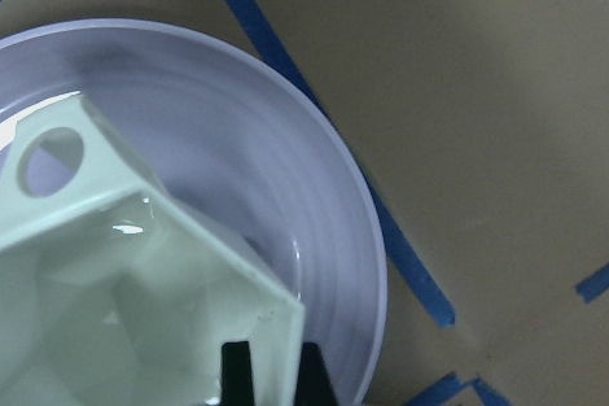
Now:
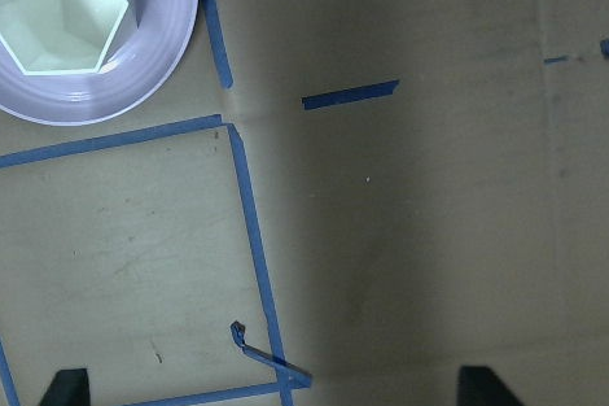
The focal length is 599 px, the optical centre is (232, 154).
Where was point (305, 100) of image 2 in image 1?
[581, 288]
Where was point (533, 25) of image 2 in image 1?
out of view
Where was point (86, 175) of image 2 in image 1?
out of view
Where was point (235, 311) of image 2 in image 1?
out of view
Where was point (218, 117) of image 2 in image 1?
[452, 378]
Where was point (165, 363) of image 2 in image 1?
out of view
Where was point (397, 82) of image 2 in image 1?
out of view
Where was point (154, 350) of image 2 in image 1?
out of view
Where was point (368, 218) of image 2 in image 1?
out of view
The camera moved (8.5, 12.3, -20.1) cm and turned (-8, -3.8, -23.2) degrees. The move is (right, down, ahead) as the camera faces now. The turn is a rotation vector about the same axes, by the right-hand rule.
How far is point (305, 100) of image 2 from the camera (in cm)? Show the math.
Match in image 1: (581, 288)
Lens distortion: small
Corrected for the turn = (581, 288) rotated by (8, 3.8, 23.2) degrees = (555, 341)
Shift in x = 555 - 305 = 250 px
Pixels from centre = 555 - 232 = 323 px
Depth = (focal length × move right - pixels from centre × move ahead) / shift = (599 × 8.5 - 323 × (-20.1)) / 250 = (5091.5 - (-6492.3)) / 250 = 11583.8 / 250 = 46.3 cm
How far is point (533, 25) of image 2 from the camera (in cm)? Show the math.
Match in image 1: out of view, so can't triangulate
Estimated depth ≈ 44.1 cm
